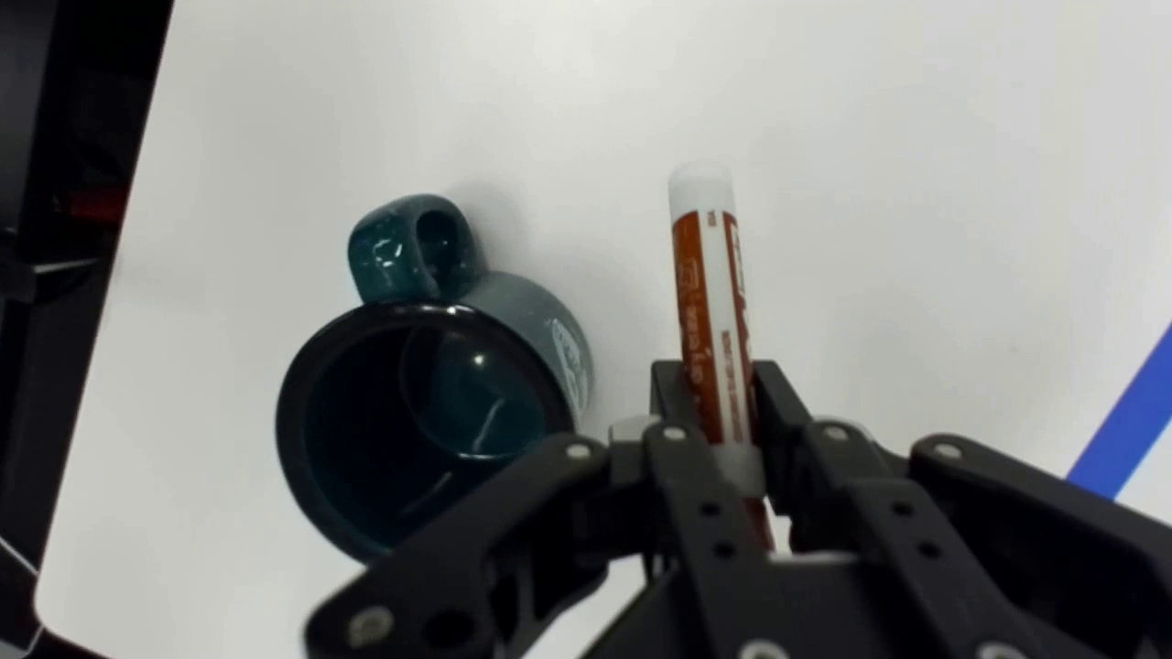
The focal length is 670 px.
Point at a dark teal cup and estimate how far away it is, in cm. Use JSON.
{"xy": [445, 373], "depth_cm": 30.0}
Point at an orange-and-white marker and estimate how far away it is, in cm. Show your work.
Location: (710, 277)
Endpoints: (683, 361), (749, 354)
Size in the image = √((749 - 683)² + (361 - 354)²) = 66 px
Physical size ≈ 1.6 cm
Distance = focal length × physical size / size in the image = 670 × 1.6 / 66 = 16.2 cm
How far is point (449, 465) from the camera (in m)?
0.30
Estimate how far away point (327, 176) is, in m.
0.30
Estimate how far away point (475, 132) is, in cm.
28.9
